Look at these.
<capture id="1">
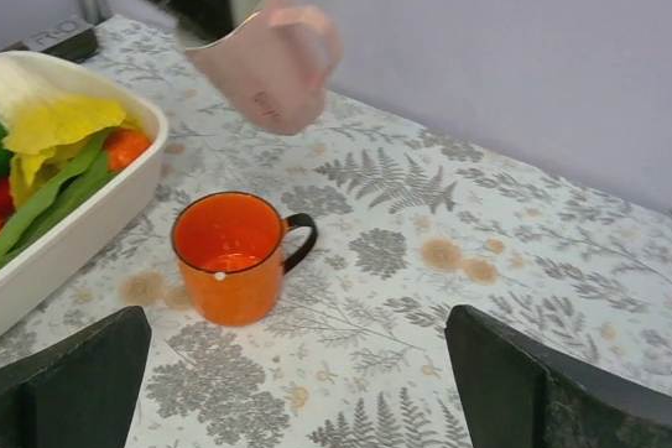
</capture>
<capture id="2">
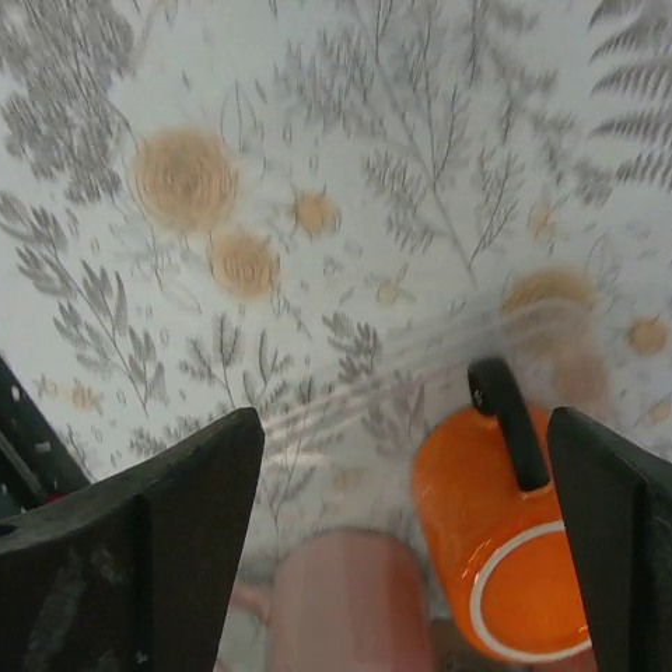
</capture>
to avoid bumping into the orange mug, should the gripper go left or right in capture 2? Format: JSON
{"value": "left"}
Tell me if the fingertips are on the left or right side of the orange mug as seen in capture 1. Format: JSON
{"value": "right"}
